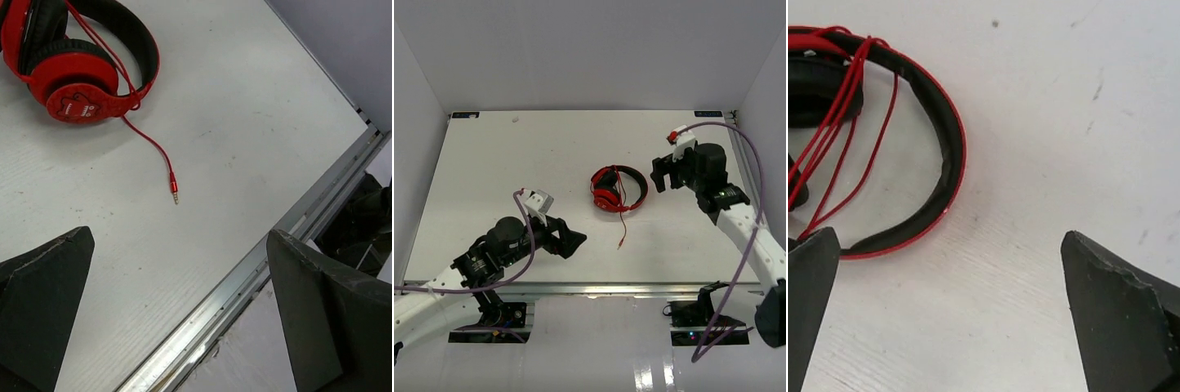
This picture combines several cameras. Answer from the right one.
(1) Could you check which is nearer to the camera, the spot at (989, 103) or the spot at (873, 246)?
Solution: The spot at (873, 246)
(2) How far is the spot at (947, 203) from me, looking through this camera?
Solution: About 33.7 centimetres
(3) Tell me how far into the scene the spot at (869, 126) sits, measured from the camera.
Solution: About 36.6 centimetres
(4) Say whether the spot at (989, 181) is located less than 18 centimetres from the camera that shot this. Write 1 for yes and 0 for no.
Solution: 0
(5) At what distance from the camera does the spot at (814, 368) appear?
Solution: About 31.5 centimetres
